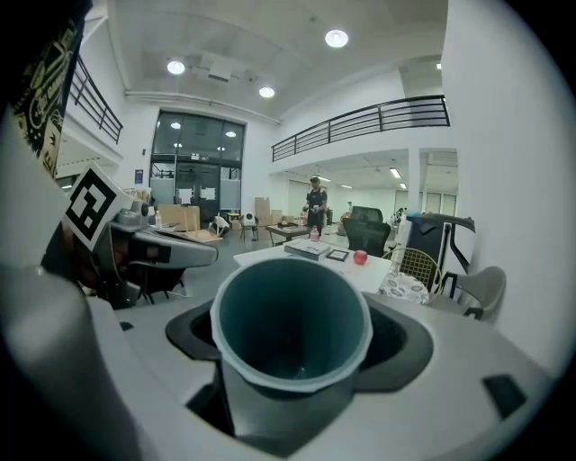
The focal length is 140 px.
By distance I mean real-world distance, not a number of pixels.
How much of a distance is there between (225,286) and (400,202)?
7.227 metres

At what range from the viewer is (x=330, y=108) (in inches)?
130.49

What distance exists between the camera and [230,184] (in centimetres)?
529.8

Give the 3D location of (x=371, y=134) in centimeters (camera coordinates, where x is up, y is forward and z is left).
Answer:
(213.7, 248.6, -179.6)

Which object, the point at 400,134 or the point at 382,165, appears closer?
the point at 400,134

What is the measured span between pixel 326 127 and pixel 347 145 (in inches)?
46.05

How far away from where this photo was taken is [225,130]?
4.618 metres

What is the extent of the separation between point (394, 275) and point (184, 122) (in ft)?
23.244

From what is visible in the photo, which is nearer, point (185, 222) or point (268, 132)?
point (185, 222)

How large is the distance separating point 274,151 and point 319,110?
2650mm

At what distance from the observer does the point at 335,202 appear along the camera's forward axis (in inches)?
270.61

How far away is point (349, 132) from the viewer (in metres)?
2.990

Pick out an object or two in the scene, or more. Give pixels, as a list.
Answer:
- cup (289, 331)

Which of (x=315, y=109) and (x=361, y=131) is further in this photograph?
(x=315, y=109)

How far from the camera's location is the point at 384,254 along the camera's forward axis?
1.398 meters

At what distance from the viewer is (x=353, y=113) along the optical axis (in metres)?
2.776

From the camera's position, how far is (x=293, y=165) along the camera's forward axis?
4.629 m

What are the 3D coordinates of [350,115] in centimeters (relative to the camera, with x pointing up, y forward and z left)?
(301.2, 286.0, -155.3)
